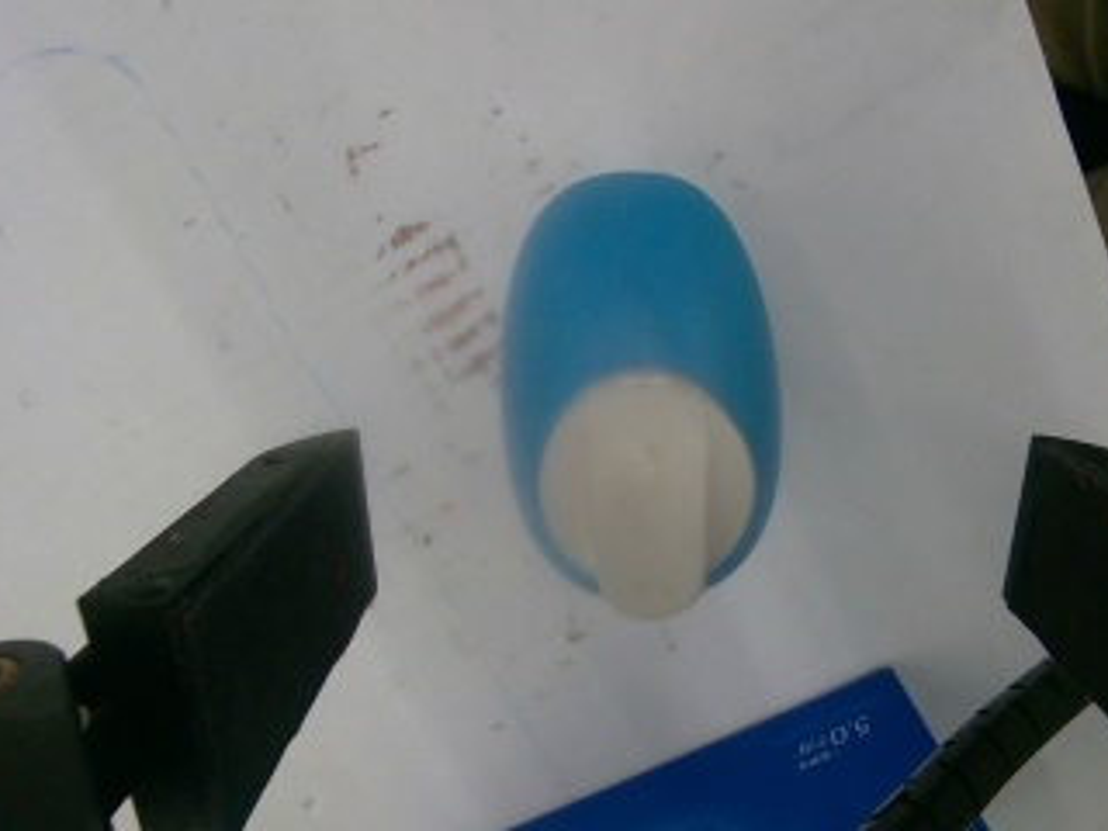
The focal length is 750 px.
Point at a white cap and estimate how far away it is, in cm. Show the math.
Location: (645, 458)
Endpoints: (571, 410), (720, 559)
Apparent size = √((720 - 571)² + (559 - 410)²) = 211 px
True size ≈ 3.2 cm
Distance from the camera = focal length × true size / apparent size = 750 × 3.2 / 211 = 11.4 cm
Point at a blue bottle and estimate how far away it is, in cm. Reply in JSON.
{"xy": [642, 406], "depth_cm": 11.2}
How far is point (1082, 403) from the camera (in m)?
0.30
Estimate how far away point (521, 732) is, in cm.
33.8
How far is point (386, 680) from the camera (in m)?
0.33
